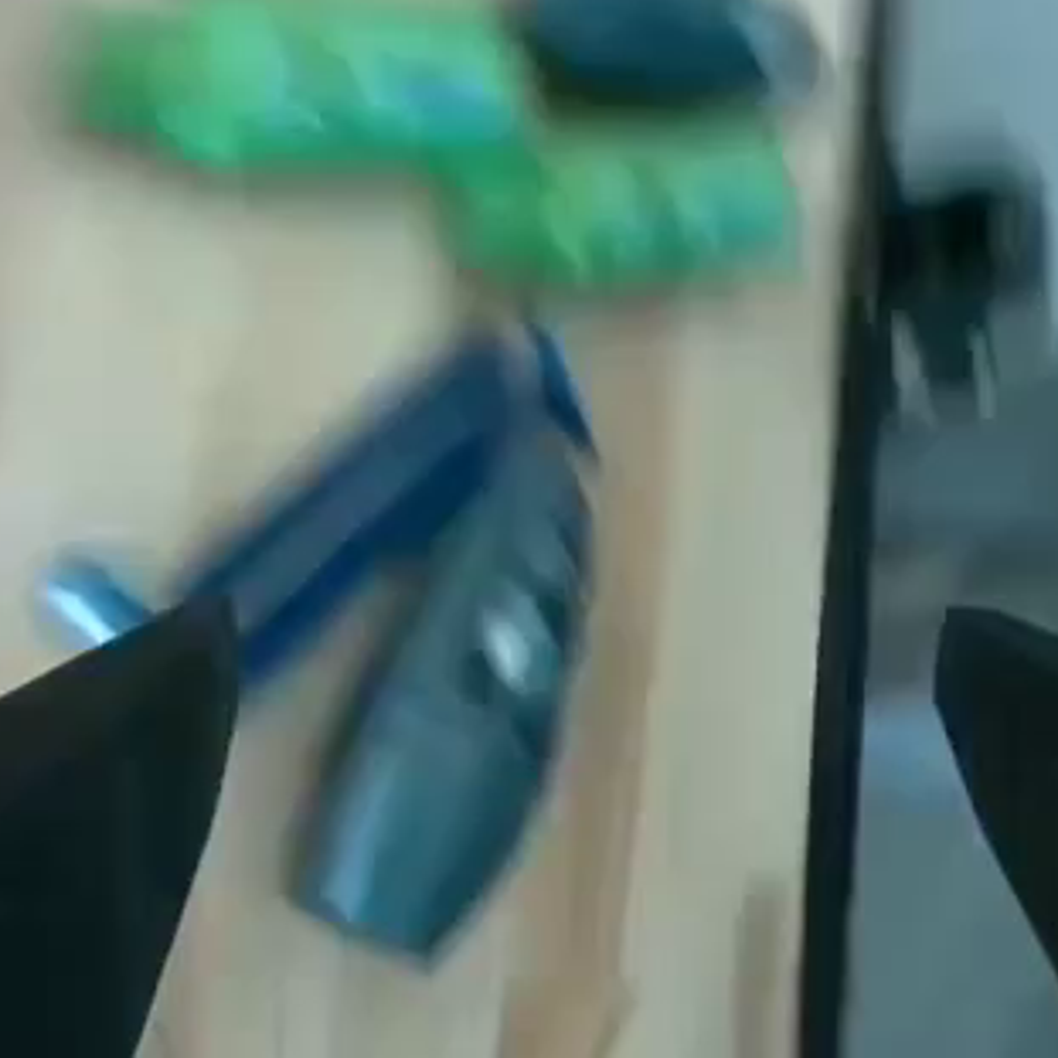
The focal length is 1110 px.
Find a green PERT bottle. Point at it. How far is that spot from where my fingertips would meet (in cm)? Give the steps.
Where the fingertips would meet: at (594, 648), depth ≈ 11.0 cm
Green PERT bottle: at (290, 73), depth ≈ 25.2 cm
Forward = object depth - fingertip depth = 25.2 - 11.0 = 14.2 cm
Right of the fingertips ≈ -5.6 cm
Down from the fingertips ≈ -10.7 cm
Total distance = √(forward² + right² + down²) = √(14.2² + (-5.6)² + (-10.7)²) = 18.6 cm
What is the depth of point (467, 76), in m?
0.278
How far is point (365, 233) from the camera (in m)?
0.291
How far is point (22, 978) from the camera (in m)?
0.068
